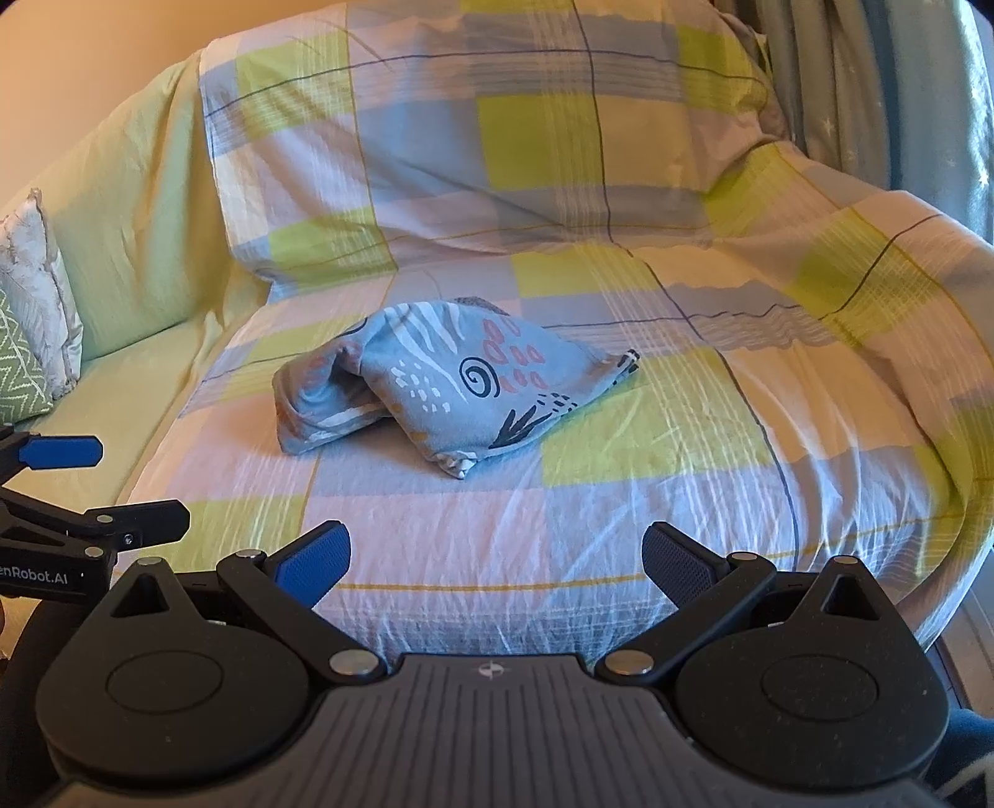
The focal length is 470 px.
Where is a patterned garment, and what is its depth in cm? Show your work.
Position in the image: (509, 380)
Endpoints: (287, 364), (576, 408)
Size in pixels = √((576 − 287)² + (408 − 364)²) = 292 px
True size ≈ 21.8 cm
Distance = focal length × true size ÷ size in pixels = 470 × 21.8 ÷ 292 = 35.1 cm
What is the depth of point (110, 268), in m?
0.584
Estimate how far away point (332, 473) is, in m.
0.331
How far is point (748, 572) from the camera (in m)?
0.079
